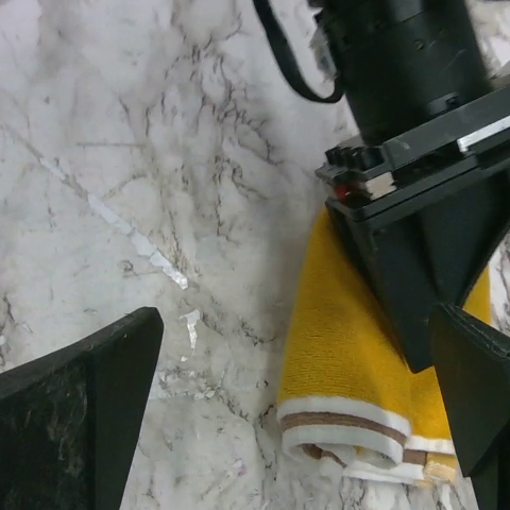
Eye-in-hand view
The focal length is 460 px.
If you want to line up with the yellow towel at (358, 408), is it a left or a right move?
right
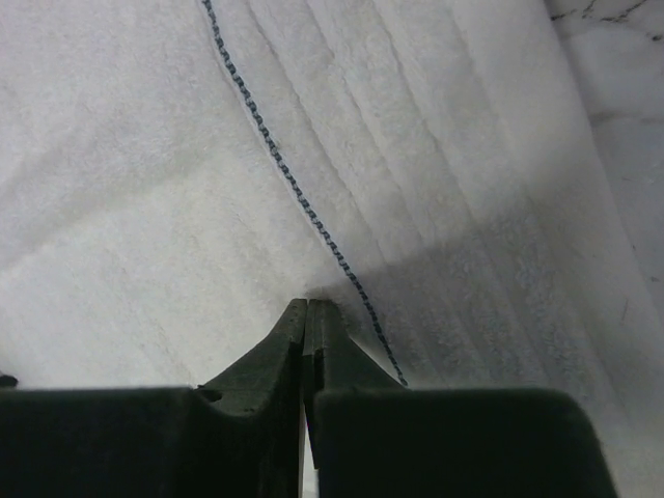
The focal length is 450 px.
If you want to line up with the white towel at (108, 238), is it a left or a right move?
left
